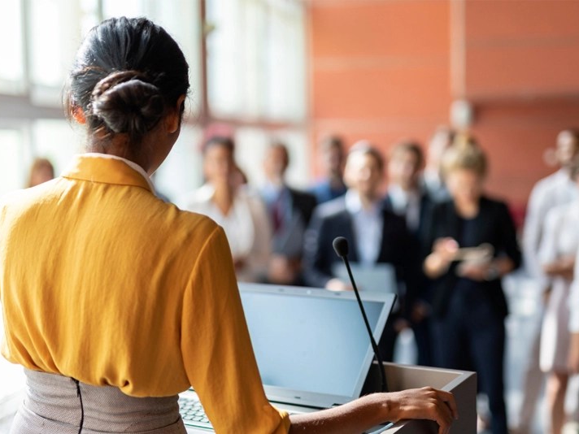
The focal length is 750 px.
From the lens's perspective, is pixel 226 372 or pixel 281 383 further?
pixel 281 383

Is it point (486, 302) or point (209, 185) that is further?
point (209, 185)

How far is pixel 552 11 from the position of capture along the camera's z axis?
7.26 m

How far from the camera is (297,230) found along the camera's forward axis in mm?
4492

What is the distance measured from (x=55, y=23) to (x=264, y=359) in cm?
197

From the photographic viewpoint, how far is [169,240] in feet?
3.14

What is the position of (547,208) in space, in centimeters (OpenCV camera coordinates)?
(148, -5, 427)

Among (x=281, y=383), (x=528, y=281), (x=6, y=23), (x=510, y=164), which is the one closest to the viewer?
(x=281, y=383)

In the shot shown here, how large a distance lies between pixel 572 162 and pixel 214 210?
194 cm

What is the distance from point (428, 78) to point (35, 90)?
594 centimetres

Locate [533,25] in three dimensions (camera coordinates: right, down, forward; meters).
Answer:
(2.40, -1.88, 7.32)

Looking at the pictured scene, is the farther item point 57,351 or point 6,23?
point 6,23

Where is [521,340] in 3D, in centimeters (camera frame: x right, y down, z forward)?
(163, 86, 522)

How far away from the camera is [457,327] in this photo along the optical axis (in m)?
3.23

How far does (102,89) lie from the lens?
3.31 feet

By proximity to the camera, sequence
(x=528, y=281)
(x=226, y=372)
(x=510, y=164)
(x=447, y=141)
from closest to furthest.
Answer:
(x=226, y=372)
(x=447, y=141)
(x=528, y=281)
(x=510, y=164)

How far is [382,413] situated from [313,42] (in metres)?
7.60

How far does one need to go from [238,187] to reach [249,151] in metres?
2.67

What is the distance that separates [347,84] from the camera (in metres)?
8.36

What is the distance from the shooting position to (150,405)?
3.45 ft

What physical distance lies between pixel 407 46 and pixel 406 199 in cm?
417

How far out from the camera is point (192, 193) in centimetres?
496

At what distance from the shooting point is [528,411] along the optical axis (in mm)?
3654
